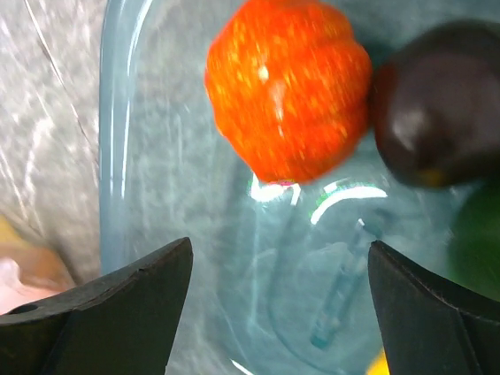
Determine if the end effector, advanced 0.27 meters along its pointing direction, would still be short of the teal tray seen at (133,154).
no
Which way is the teal tray seen at (133,154) from the gripper, left or right?
My answer: left.
How far must I translate sideways so my jaws align with the orange fruit seen at (288,88)?
It's 0.004 meters to the right.
how far forward along the approach axis is the orange fruit seen at (288,88) relative to the finger tips
0.030 meters more.
